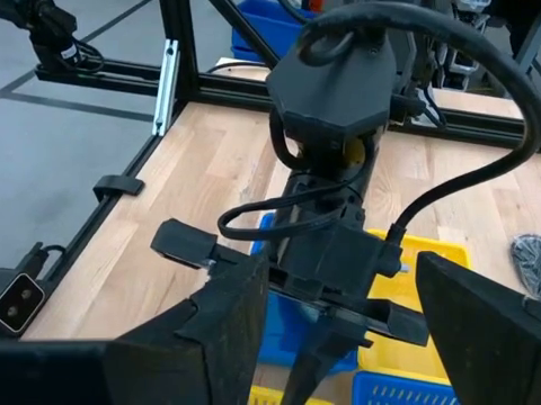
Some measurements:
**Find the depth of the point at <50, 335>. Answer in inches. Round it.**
14 inches

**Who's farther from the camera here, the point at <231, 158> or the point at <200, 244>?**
The point at <231, 158>

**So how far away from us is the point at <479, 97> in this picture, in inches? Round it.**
27 inches

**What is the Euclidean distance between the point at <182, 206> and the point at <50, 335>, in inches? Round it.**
8 inches

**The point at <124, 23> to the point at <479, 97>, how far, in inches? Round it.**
125 inches

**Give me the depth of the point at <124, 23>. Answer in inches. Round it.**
123 inches

